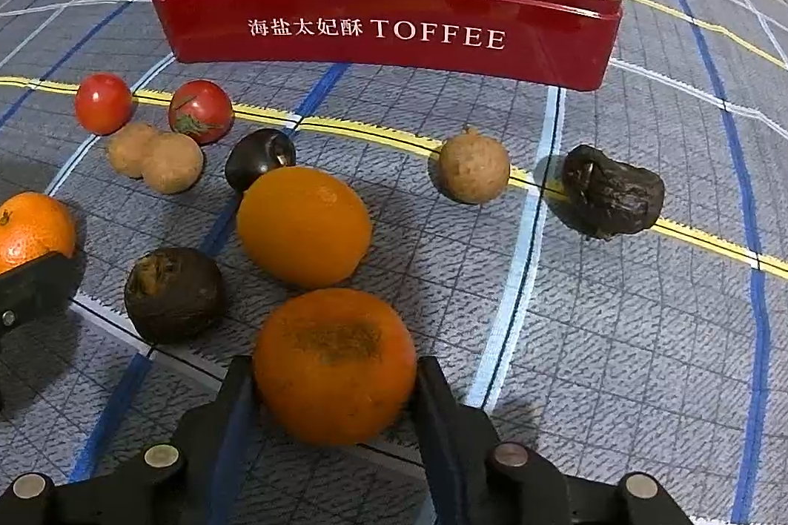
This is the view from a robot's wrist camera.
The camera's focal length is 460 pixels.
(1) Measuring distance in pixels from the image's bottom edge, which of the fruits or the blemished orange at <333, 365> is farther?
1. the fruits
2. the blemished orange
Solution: 1.
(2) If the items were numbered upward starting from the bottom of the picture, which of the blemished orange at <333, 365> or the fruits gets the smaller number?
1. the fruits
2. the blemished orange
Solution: 2.
